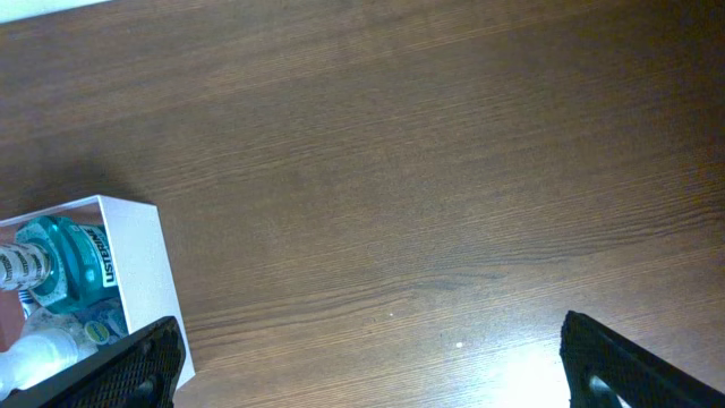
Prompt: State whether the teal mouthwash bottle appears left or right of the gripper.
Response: Left!

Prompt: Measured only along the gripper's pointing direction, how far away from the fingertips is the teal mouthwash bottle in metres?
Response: Around 0.159 meters forward.

